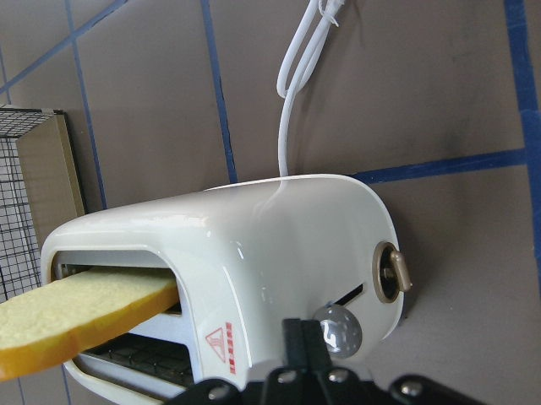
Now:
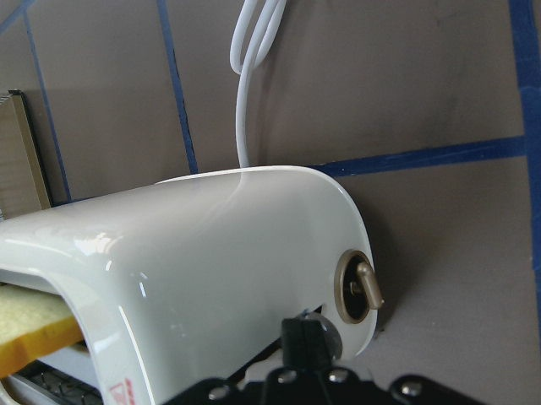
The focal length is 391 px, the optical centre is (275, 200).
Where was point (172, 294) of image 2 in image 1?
[261, 259]
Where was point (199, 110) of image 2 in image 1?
[241, 128]
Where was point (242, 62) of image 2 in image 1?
[287, 87]
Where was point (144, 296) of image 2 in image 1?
[242, 258]
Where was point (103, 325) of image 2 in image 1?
[206, 283]
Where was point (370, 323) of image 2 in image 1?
[398, 306]
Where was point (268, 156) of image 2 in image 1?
[304, 167]
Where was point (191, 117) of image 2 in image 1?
[233, 134]
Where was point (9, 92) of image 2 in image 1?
[54, 111]
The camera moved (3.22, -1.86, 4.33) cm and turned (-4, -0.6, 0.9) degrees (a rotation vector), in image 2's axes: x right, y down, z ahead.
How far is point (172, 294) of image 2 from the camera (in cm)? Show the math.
In image 1: (261, 259)
Lens distortion: small
Without the rotation = (261, 259) rotated by (4, 0.6, -0.9) degrees = (266, 231)
Parallax in x = 266 − 172 = 94 px
Pixels from centre = 266 − 275 = -9 px
Depth = (focal length × move right − pixels from centre × move ahead) ÷ parallax = (391 × 3.22 − (-9) × 4.33) ÷ 94 = (1259.02 − (-38.97)) ÷ 94 = 1297.99 ÷ 94 = 13.8 cm
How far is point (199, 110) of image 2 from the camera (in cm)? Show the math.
In image 1: (241, 128)
Lens distortion: small
Without the rotation = (241, 128) rotated by (4, 0.6, -0.9) degrees = (243, 100)
Parallax in x = 243 − 199 = 44 px
Pixels from centre = 243 − 275 = -32 px
Depth = (focal length × move right − pixels from centre × move ahead) ÷ parallax = (391 × 3.22 − (-32) × 4.33) ÷ 44 = (1259.02 − (-138.56)) ÷ 44 = 1397.58 ÷ 44 = 31.8 cm
